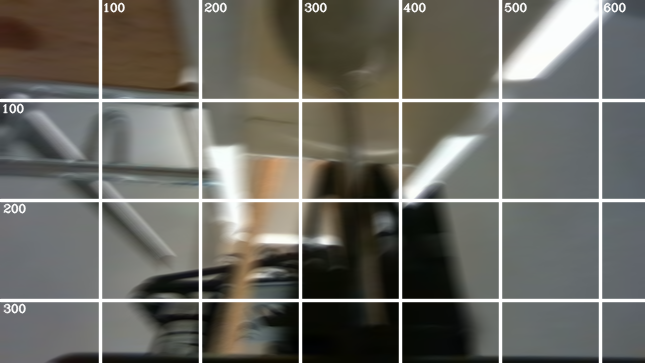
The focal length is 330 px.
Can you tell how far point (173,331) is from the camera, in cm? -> 41.0
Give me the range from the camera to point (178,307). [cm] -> 42.7
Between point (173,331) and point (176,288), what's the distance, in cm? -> 5.2
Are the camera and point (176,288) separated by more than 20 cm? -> yes
